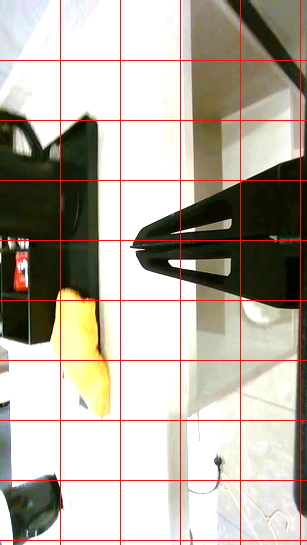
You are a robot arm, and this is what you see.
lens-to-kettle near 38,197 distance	15.6 inches.
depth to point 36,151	16.8 inches.
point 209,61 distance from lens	19.8 inches.
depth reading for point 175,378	12.6 inches.
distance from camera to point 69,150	17.6 inches.
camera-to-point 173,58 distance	12.9 inches.
